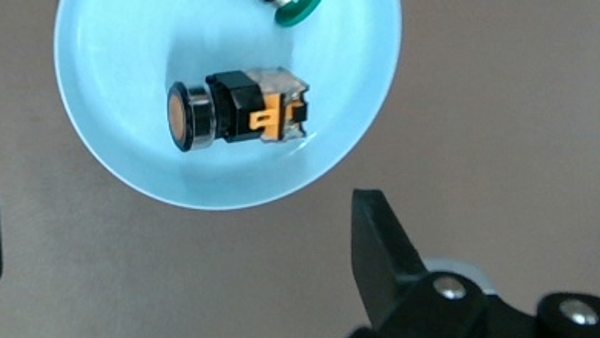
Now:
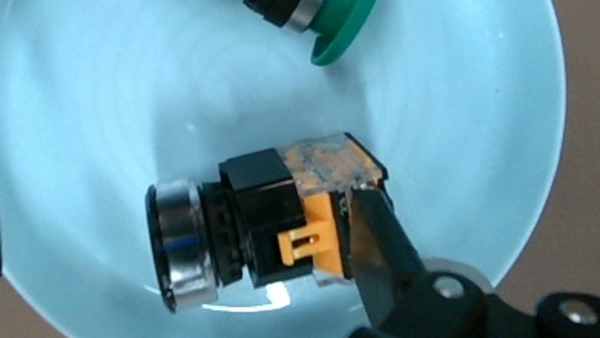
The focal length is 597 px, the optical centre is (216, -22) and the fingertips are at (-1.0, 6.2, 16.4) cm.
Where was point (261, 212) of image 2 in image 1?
[244, 101]
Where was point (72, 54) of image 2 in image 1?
out of view
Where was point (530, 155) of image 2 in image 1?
[371, 91]
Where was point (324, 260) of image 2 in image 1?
[270, 129]
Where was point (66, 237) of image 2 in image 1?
[104, 110]
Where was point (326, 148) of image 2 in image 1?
[269, 73]
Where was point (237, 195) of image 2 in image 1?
[230, 91]
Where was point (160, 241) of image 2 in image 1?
[189, 110]
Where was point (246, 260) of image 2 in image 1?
[227, 126]
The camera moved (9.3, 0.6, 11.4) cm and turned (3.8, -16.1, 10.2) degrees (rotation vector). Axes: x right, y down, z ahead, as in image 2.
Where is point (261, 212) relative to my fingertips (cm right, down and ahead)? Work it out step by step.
Match in image 1: (244, 101)
Lens distortion: small
Corrected for the turn = (244, 101) rotated by (-3.8, 16.1, -10.2) degrees = (448, 129)
Disparity in x = 448 - 261 = 187 px
Pixels from centre = 448 - 216 = 232 px
Depth = (focal length * move right - pixels from centre * move ahead) / disparity = (597 * 9.3 - 232 * 11.4) / 187 = (5552.1 - 2644.8) / 187 = 2907.3 / 187 = 15.5 cm
Right of the camera = (x - centre x) * depth / focal length = (261 - 216) * 15.5 / 597 = 1.2 cm
Down from the camera = (y - centre y) * depth / focal length = (212 - (-22)) * 15.5 / 597 = 6.1 cm
From the fingertips = (right, down, depth) - fingertips = (1.2, 6.1, 15.5) - (-1.0, 6.2, 16.4) = (2.2, -0.1, -0.9) cm
Would closing now pinch that exact spot? maybe
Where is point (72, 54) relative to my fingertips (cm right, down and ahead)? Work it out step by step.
Match in image 1: out of view, so can't triangulate
Estimated depth ≈ 19.3 cm
Right of the camera = (x - centre x) * depth / focal length = (72 - 216) * 19.3 / 597 = -4.7 cm
Down from the camera = (y - centre y) * depth / focal length = (54 - (-22)) * 19.3 / 597 = 2.5 cm
From the fingertips = (right, down, depth) - fingertips = (-4.7, 2.5, 19.3) - (-1.0, 6.2, 16.4) = (-3.7, -3.7, 2.9) cm
Would closing now pinch that exact spot? no
